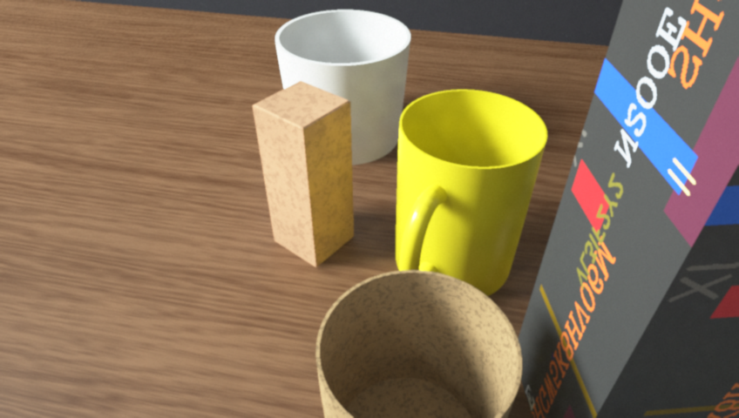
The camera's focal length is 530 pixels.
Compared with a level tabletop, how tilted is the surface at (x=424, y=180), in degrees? Approx. 90 deg
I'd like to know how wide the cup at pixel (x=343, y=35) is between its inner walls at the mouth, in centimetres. Approx. 9.1 cm
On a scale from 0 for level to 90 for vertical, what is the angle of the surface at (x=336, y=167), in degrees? Approx. 90 deg
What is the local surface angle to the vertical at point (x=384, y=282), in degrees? Approx. 0 deg
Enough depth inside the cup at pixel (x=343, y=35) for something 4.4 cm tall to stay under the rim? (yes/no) Yes
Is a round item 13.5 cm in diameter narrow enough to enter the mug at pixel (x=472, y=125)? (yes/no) No
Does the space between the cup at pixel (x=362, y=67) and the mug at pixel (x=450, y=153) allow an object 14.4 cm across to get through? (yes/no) No
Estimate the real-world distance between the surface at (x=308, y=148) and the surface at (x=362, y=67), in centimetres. Approx. 10.4 cm
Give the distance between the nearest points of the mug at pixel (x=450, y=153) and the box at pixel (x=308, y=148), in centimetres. Approx. 2.8 cm
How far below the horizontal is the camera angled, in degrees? Approx. 41 deg
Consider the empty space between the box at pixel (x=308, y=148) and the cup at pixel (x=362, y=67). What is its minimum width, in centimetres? Approx. 5.1 cm
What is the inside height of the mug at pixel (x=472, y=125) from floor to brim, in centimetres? Approx. 8.7 cm
